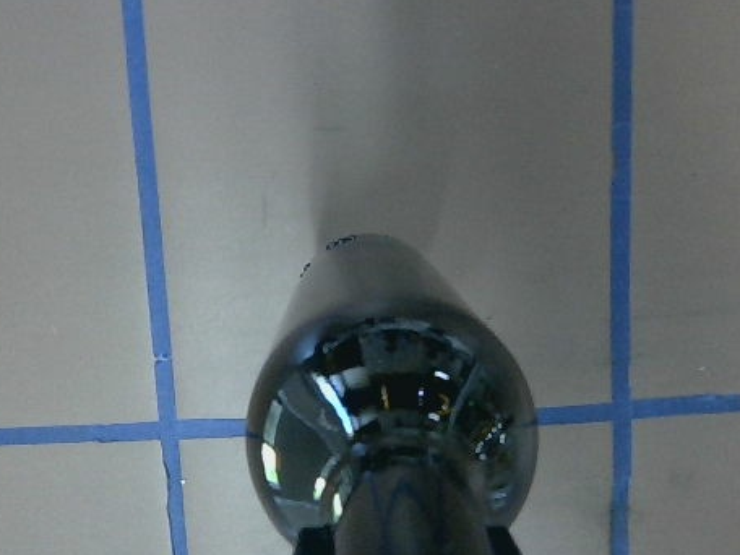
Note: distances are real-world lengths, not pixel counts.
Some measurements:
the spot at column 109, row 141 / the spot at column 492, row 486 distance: 11 in
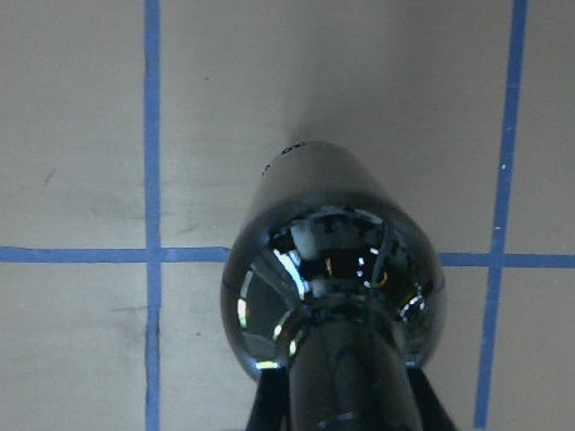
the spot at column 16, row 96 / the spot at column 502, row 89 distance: 13 in
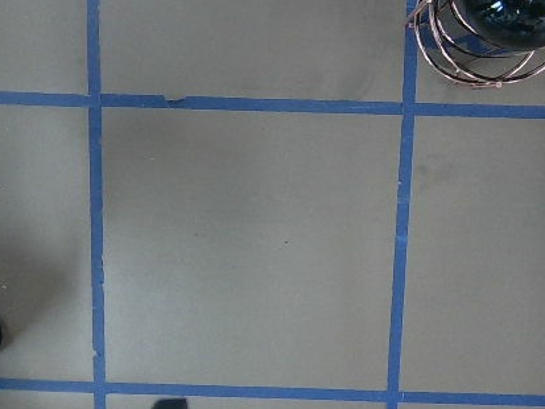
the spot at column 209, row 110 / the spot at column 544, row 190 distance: 11 in
